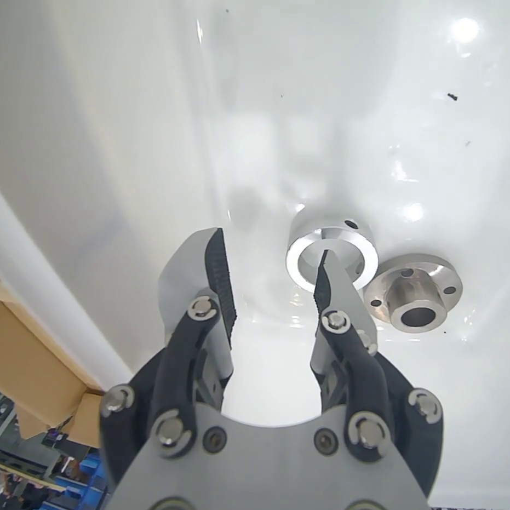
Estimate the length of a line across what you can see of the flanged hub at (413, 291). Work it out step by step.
True size ≈ 4.7 cm
Endpoints: (392, 325), (436, 256)
Size in pixels = √((436 - 392)² + (325 - 256)²) = 82 px
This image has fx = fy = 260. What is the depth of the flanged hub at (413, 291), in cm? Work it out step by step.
Depth = focal length · true size / size in pixels = 260 · 4.7 / 82 = 14.9 cm
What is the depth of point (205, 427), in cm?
6.0
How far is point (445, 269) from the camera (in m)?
0.15
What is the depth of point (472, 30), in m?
0.09
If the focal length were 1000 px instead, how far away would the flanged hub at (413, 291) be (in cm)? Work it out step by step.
Depth = focal length · true size / size in pixels = 1000 · 4.7 / 82 = 57.3 cm
